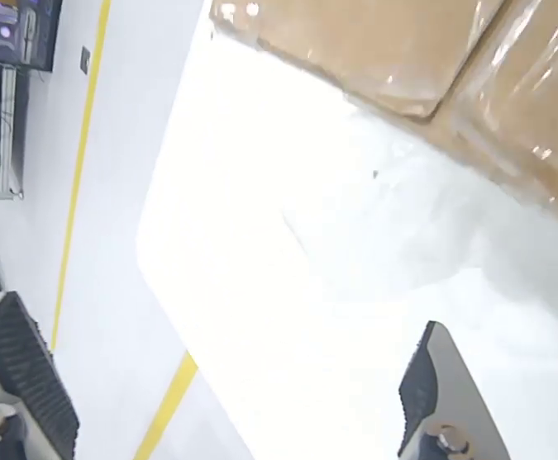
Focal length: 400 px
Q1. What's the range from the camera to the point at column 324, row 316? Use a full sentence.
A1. The camera is separated from the point at column 324, row 316 by 344 mm.

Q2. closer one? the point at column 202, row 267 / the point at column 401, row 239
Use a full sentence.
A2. Between the point at column 202, row 267 and the point at column 401, row 239, the lens is nearest to the point at column 401, row 239.

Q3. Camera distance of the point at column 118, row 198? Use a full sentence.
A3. The distance between the lens and the point at column 118, row 198 is 1951 mm.

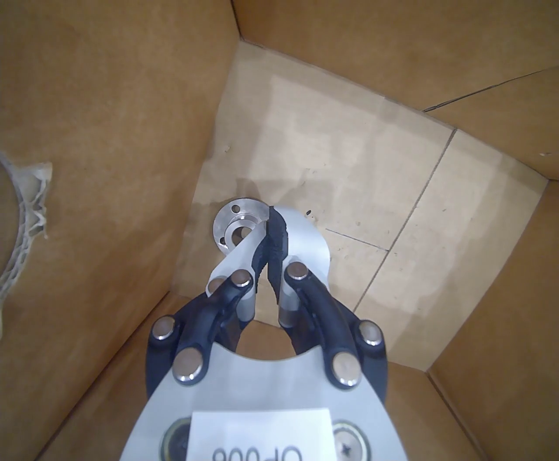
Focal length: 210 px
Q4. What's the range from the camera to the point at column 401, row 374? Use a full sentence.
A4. The camera is separated from the point at column 401, row 374 by 205 mm.

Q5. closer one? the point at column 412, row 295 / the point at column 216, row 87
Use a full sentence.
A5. Between the point at column 412, row 295 and the point at column 216, row 87, the lens is nearest to the point at column 216, row 87.

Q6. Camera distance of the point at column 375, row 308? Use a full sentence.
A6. The distance between the lens and the point at column 375, row 308 is 196 mm.

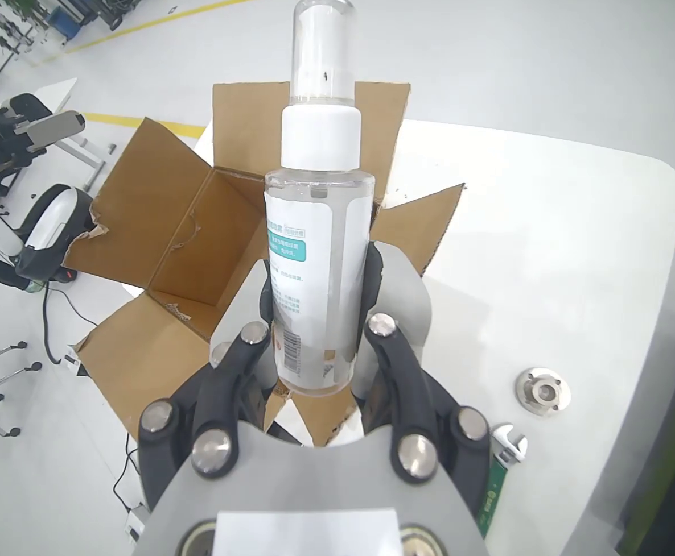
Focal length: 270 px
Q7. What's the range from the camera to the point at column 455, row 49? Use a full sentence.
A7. The camera is separated from the point at column 455, row 49 by 1274 mm.

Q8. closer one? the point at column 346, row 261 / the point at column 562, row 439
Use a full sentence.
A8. Between the point at column 346, row 261 and the point at column 562, row 439, the lens is nearest to the point at column 346, row 261.

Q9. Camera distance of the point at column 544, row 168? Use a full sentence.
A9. The distance between the lens and the point at column 544, row 168 is 406 mm.

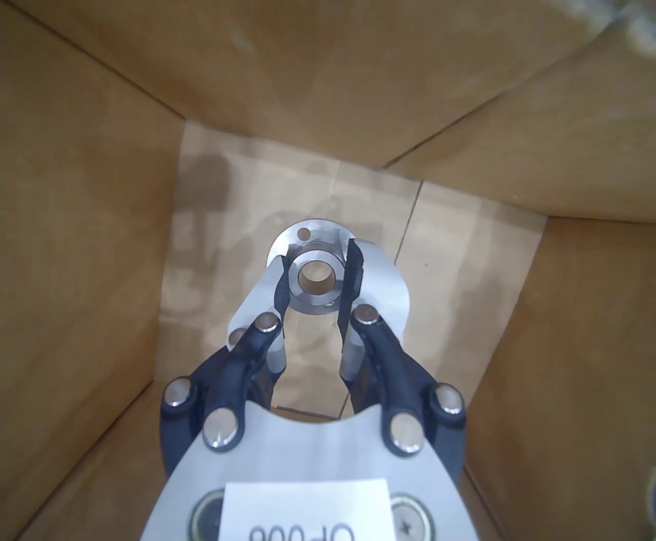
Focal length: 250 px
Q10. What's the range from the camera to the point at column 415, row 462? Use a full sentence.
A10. The camera is separated from the point at column 415, row 462 by 56 mm.

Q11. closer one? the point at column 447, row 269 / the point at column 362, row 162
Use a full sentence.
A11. Between the point at column 447, row 269 and the point at column 362, row 162, the lens is nearest to the point at column 362, row 162.

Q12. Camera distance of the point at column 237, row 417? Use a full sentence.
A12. The distance between the lens and the point at column 237, row 417 is 60 mm.

